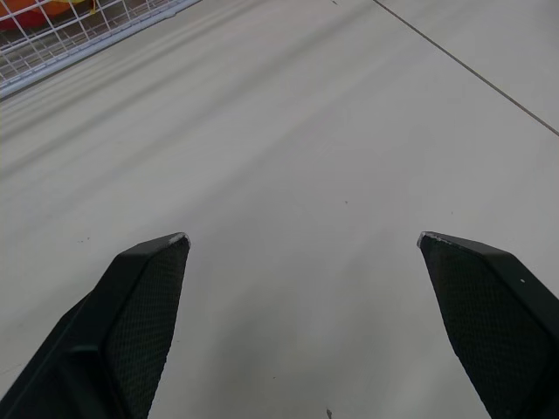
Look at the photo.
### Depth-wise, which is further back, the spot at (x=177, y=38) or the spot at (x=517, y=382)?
the spot at (x=177, y=38)

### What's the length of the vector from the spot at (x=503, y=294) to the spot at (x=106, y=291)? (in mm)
77 mm

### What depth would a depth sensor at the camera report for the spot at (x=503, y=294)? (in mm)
66 mm

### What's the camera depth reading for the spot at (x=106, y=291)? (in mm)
64 mm

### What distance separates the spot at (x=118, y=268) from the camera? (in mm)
70 mm

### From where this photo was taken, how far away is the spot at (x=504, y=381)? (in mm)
66 mm

